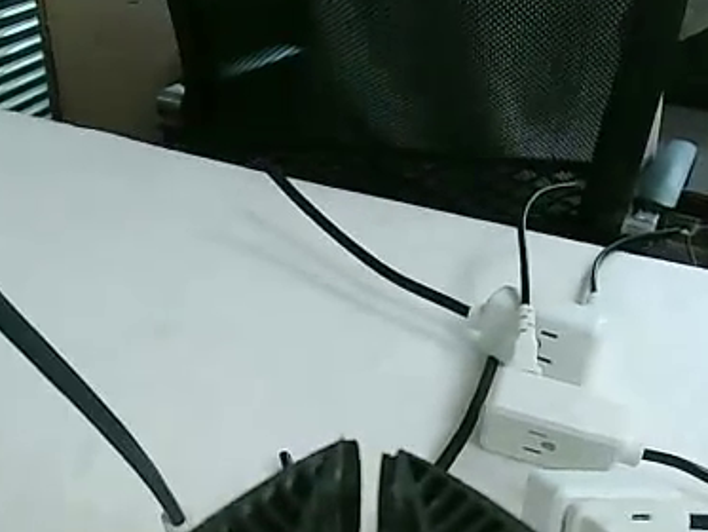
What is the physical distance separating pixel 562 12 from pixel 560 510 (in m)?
0.483

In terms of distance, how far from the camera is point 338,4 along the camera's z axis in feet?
2.340

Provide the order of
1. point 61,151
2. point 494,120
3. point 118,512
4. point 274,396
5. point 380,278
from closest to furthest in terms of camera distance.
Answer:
point 118,512
point 274,396
point 380,278
point 61,151
point 494,120

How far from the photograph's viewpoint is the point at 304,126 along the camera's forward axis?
801mm

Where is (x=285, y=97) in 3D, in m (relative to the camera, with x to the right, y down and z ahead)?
(-0.061, -0.151, 0.796)

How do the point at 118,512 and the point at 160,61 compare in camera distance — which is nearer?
the point at 118,512

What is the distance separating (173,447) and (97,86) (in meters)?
1.068

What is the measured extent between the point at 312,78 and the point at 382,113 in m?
0.071

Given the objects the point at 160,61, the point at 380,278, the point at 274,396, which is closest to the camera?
the point at 274,396

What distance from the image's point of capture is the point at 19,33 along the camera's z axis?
1168 mm

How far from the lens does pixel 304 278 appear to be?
0.395 m

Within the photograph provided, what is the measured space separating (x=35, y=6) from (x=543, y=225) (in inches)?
30.48

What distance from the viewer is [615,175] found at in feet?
2.296

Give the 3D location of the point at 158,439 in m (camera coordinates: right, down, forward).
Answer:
(-0.066, 0.059, 0.293)

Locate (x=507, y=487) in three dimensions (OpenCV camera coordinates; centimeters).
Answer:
(5.2, 7.5, 28.4)

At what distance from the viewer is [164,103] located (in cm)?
89.5

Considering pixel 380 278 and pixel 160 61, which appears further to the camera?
pixel 160 61

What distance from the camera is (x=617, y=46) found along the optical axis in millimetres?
633

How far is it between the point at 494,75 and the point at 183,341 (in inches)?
16.50

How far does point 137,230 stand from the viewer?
1.380ft

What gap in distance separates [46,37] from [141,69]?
0.183 meters

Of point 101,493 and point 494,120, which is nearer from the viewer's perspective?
point 101,493

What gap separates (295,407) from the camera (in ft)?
1.030
